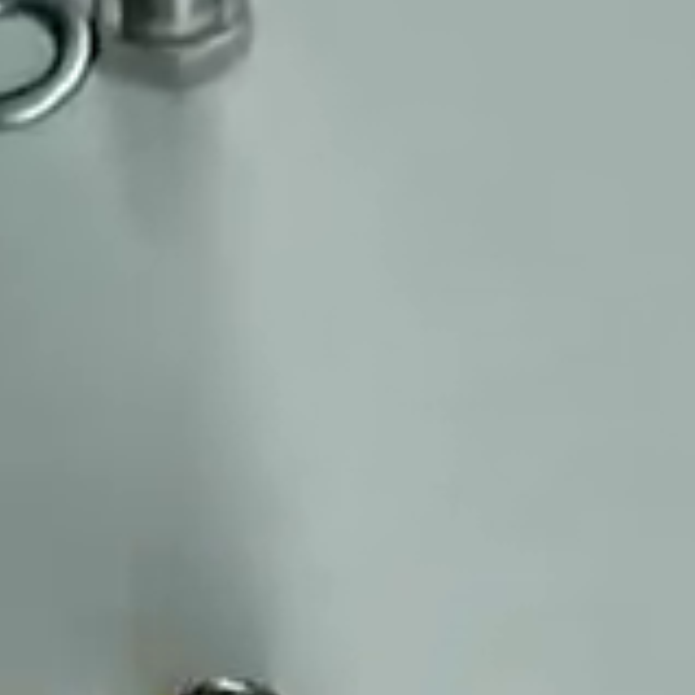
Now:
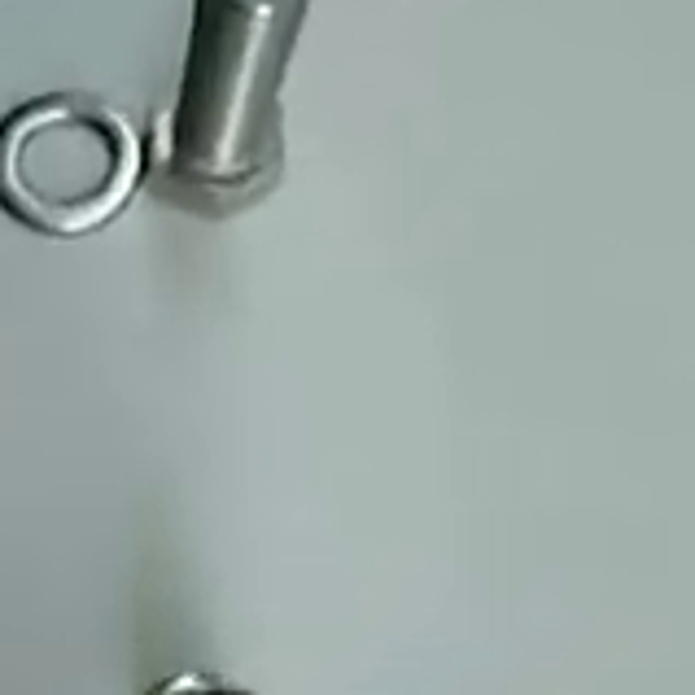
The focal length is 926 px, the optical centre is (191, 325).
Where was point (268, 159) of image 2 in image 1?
[232, 17]
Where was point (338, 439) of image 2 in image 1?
[358, 319]
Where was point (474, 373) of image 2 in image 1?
[505, 231]
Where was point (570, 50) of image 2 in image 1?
out of view
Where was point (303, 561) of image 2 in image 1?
[335, 467]
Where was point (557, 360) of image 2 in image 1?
[597, 209]
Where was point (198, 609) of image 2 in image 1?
[215, 540]
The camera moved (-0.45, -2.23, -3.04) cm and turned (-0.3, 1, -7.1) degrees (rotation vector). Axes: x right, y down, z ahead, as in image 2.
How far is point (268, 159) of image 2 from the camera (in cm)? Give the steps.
In image 1: (232, 17)
Lens distortion: too large to triangulate
Estimated depth ~ 20.0 cm
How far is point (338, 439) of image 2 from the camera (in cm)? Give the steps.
In image 1: (358, 319)
Lens distortion: small
Corrected for the turn = (358, 319) rotated by (0.3, -1, 7.1) degrees = (341, 334)
Parallax in y = 334 - 439 = -105 px
Pixels from centre = 334 - 325 = 9 px
Depth = (focal length * move down - pixels from centre * move ahead) / parallax = (926 * (-2.23) - 9 * (-3.04)) / (-105) = (-2064.98 - (-27.36)) / (-105) = -2037.62 / (-105) = 19.4 cm
